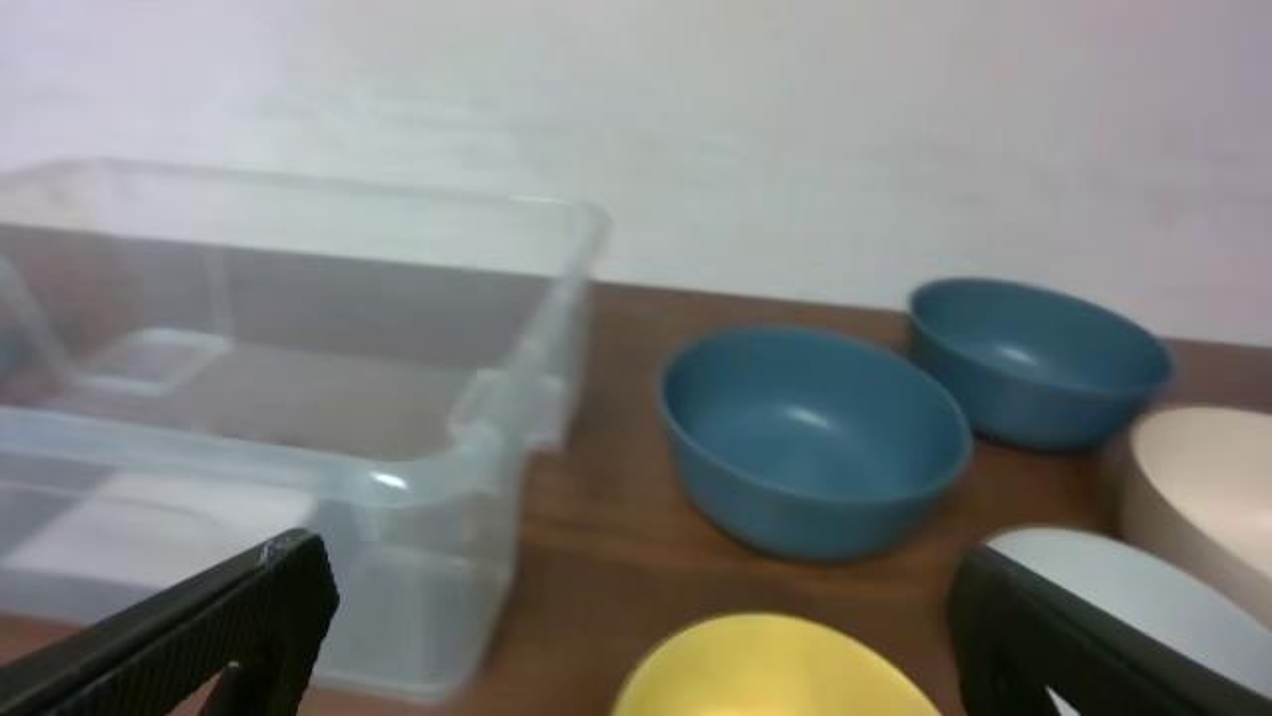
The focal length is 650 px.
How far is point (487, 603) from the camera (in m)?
0.28
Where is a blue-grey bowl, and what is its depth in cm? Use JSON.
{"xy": [819, 434], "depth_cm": 42.4}
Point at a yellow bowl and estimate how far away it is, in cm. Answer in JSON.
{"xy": [748, 665], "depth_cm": 25.4}
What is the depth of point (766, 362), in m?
0.43
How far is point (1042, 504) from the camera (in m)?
0.38
